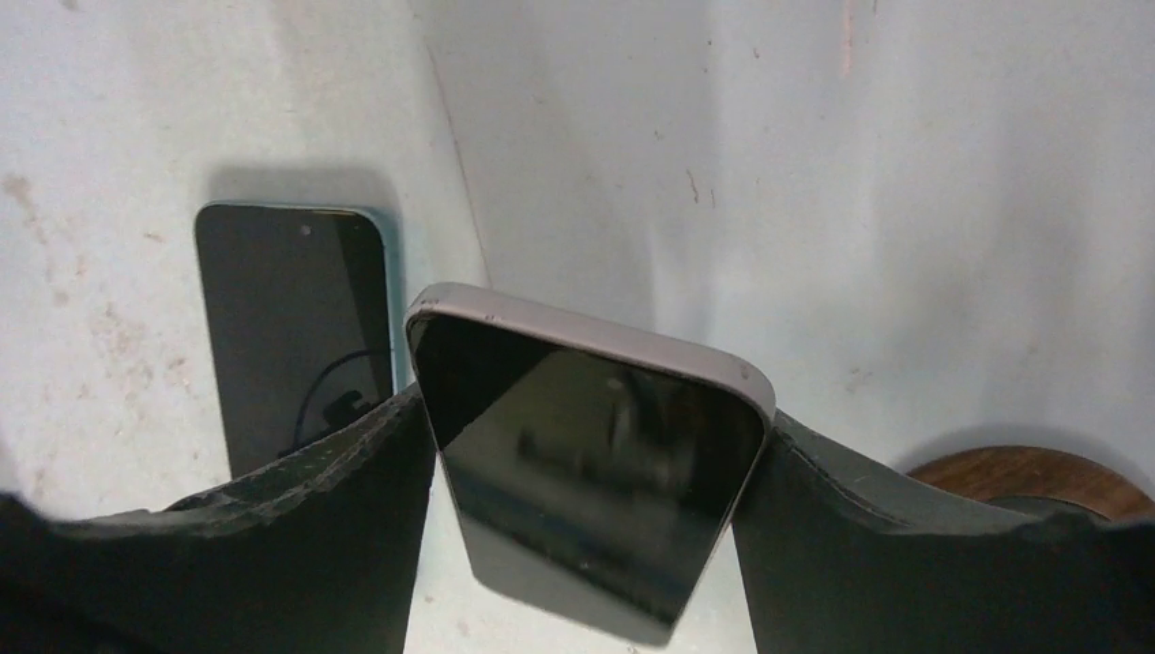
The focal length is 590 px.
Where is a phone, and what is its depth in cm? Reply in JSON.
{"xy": [599, 418], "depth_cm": 11.4}
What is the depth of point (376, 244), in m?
0.183
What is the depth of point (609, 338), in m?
0.106
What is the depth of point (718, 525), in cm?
12.8
